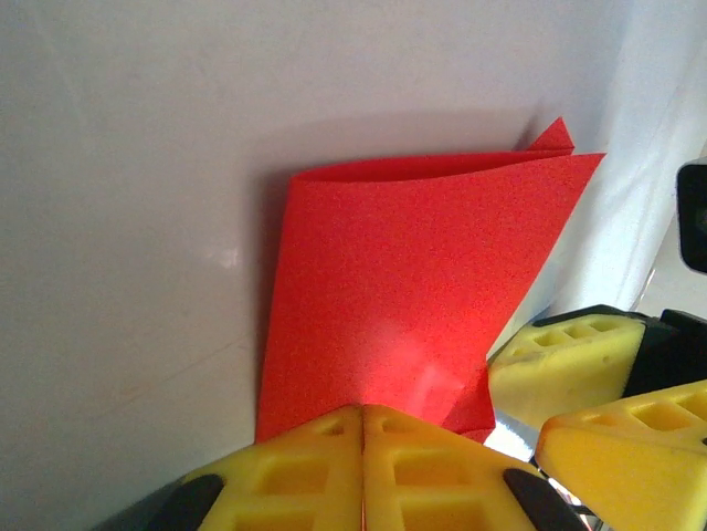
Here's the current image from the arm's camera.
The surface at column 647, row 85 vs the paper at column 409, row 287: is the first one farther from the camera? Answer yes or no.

Yes.

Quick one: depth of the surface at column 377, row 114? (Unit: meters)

About 0.065 m.

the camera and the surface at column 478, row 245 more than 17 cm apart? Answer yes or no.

No.

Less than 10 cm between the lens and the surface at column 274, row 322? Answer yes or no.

Yes.

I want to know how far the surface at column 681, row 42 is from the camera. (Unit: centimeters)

About 19.5 cm.

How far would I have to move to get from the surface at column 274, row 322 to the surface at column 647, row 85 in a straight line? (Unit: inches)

About 7.8 in.

